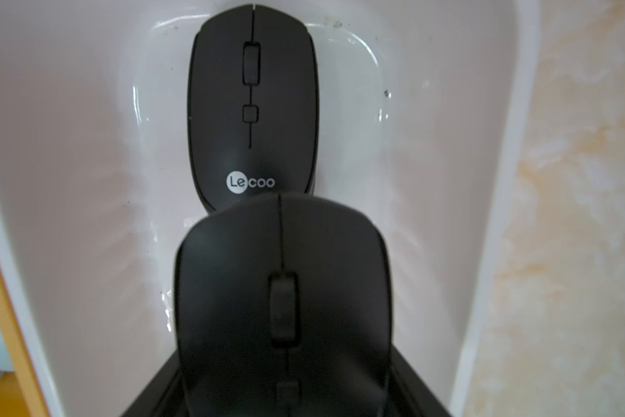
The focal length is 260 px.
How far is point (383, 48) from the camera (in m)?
0.12
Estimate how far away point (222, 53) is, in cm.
10.8
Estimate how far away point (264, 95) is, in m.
0.11
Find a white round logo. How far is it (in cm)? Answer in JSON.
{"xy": [238, 182], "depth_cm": 11.4}
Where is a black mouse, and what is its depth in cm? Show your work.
Pixel: (254, 70)
Endpoints: (188, 108), (318, 108)
Apparent size = 318 - 188 = 130 px
Actual size ≈ 5.5 cm
Depth = focal length * actual size / apparent size = 260 * 5.5 / 130 = 11.0 cm
